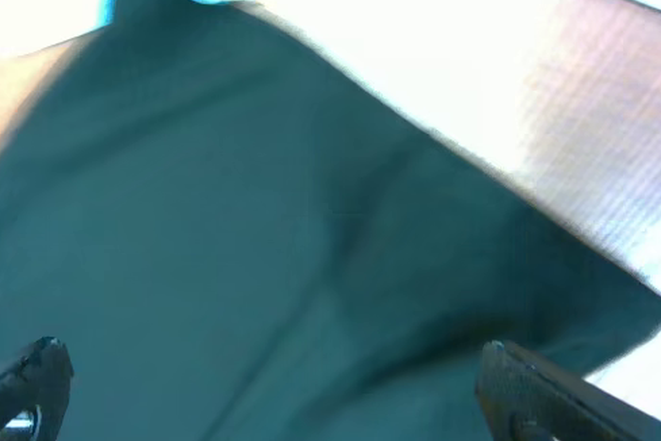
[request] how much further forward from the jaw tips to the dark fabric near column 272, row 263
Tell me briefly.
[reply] Around 13.3 cm to go.
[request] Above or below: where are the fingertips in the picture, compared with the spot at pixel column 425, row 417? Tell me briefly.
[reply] The fingertips appear above the spot at pixel column 425, row 417 in the picture.
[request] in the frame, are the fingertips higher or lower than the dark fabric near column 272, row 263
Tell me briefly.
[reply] In the frame, the fingertips appear lower than the dark fabric near column 272, row 263.
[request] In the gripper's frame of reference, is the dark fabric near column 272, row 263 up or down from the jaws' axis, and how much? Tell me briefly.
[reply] The gripper should go 5.8 cm down.
